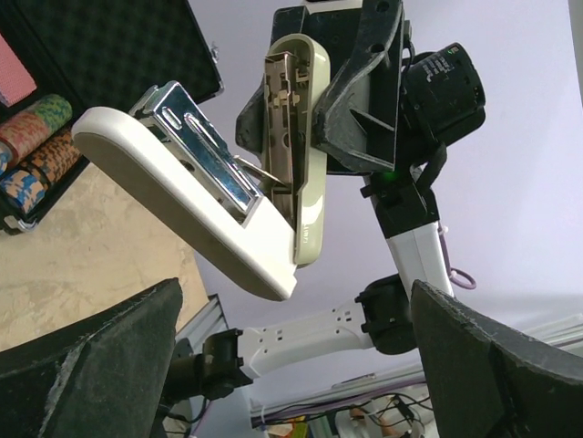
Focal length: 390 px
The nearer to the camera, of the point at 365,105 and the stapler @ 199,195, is the stapler @ 199,195.
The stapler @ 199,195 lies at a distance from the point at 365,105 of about 12.8cm.
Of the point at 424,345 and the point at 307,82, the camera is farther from the point at 307,82.
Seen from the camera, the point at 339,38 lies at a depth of 24.0cm.
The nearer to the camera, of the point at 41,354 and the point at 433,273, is the point at 41,354.
